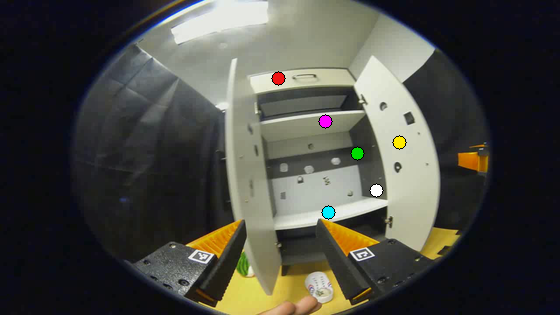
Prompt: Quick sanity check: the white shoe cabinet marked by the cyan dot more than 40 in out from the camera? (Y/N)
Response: N

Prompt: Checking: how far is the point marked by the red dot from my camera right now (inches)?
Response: 21.8 in

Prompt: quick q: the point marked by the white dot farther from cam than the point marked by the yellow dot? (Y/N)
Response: Y

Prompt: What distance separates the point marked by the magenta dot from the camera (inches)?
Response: 22.2 in

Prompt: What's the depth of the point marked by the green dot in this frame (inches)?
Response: 25.1 in

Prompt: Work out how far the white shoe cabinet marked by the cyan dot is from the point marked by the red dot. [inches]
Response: 27.8 in

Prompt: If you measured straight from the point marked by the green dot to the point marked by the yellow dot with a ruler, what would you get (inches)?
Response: 13.0 in

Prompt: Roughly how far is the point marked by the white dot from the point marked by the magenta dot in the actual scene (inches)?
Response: 16.1 in

